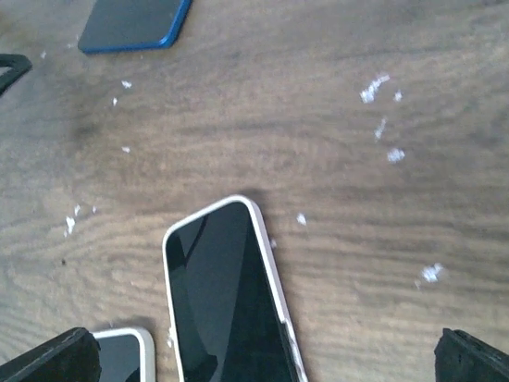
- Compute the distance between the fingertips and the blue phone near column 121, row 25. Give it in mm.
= 369
